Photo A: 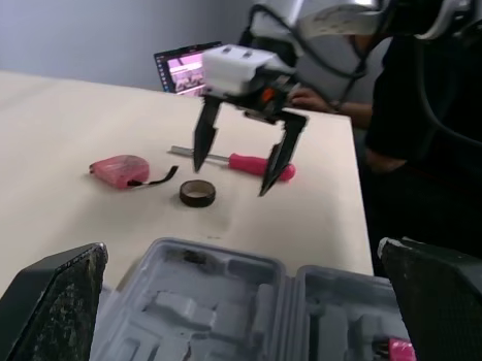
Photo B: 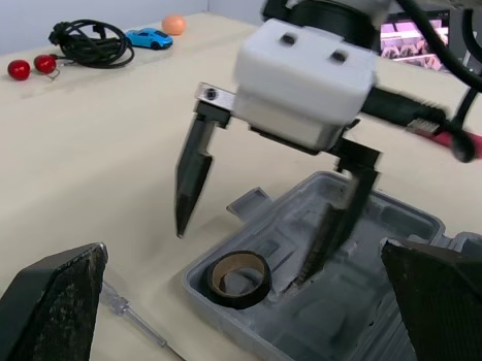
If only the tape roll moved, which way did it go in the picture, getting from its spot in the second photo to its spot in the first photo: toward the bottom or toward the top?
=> toward the top
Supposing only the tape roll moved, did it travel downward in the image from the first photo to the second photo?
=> yes
